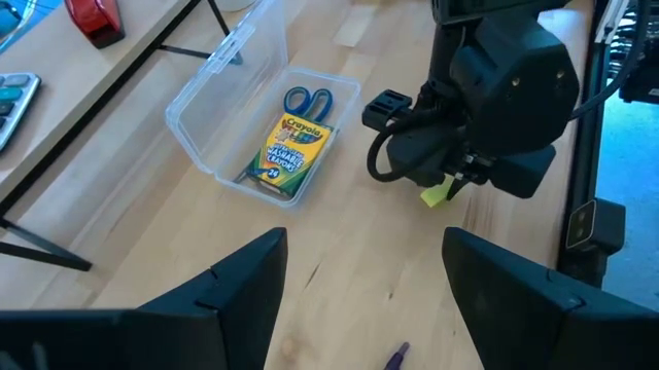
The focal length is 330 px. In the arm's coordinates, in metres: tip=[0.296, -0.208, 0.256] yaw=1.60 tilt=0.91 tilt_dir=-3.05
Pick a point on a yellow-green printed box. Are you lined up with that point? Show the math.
Yellow-green printed box: pixel (287, 157)
Where the gripper would land if lowered straight down: (366, 348)
Gap right in the picture ≈ -0.090 m
Gap up in the picture ≈ 0.224 m
Picture right, in the arm's axes = (cos(yaw), sin(yaw)) = (cos(1.60), sin(1.60)) = (-0.029, 1.000)
Picture up, in the arm's axes = (-sin(yaw), cos(yaw)) = (-1.000, -0.029)
Move = gap right · picture right + gap up · picture up = -0.090 · (-0.029, 1.000) + 0.224 · (-1.000, -0.029) = (-0.221, -0.096) m
Goal = tip + move = (0.296, -0.208) + (-0.221, -0.096) = (0.075, -0.304) m
Length of the move = √((-0.221)² + (-0.096)²) = 0.241 m
Lined up (within 0.02 m)? 0.241 ≥ 0.02, so no
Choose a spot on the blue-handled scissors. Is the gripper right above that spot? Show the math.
Blue-handled scissors: pixel (308, 101)
Where the gripper would land if lowered straight down: (366, 348)
Gap right in the picture ≈ -0.069 m
Gap up in the picture ≈ 0.343 m
Picture right, in the arm's axes = (cos(yaw), sin(yaw)) = (cos(1.60), sin(1.60)) = (-0.029, 1.000)
Picture up, in the arm's axes = (-sin(yaw), cos(yaw)) = (-1.000, -0.029)
Move = gap right · picture right + gap up · picture up = -0.069 · (-0.029, 1.000) + 0.343 · (-1.000, -0.029) = (-0.341, -0.079) m
Goal = tip + move = (0.296, -0.208) + (-0.341, -0.079) = (-0.045, -0.287) m
Length of the move = √((-0.341)² + (-0.079)²) = 0.350 m
Lined up (within 0.02 m)? 0.350 ≥ 0.02, so no
